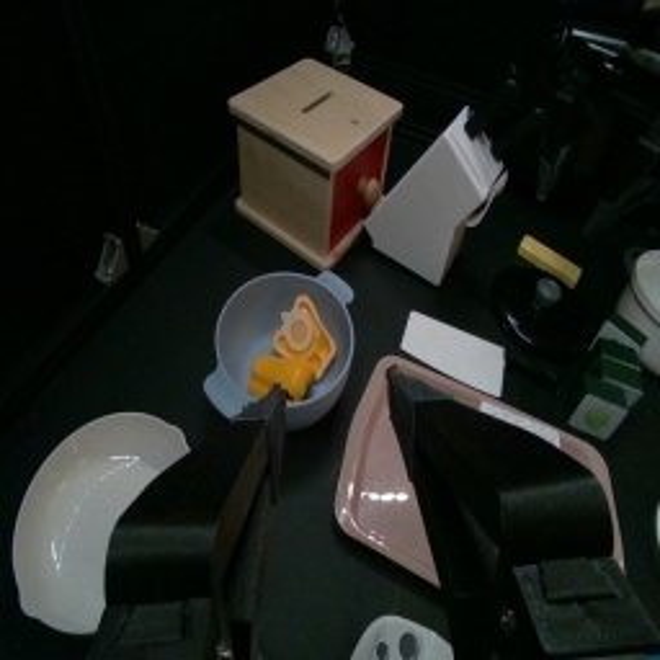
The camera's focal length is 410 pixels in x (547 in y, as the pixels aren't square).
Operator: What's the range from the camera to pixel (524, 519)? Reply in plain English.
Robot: That's 72 millimetres.
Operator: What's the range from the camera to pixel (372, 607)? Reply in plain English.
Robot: That's 339 millimetres.
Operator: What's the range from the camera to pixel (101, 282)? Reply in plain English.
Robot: That's 485 millimetres.
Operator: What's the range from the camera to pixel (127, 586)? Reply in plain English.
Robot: That's 68 millimetres.
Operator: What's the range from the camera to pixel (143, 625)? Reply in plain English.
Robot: That's 67 millimetres.
